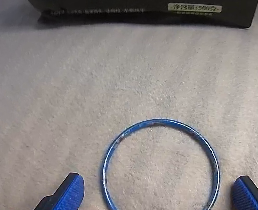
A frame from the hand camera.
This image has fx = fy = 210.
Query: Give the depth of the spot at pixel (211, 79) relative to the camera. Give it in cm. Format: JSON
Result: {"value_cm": 14.3}
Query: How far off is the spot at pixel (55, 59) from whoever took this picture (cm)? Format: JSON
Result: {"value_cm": 18.6}
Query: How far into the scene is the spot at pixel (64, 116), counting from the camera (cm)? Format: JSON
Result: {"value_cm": 15.0}
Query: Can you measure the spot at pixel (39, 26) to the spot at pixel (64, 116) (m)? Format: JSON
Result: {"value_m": 0.143}
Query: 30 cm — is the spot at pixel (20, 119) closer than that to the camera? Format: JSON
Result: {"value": true}
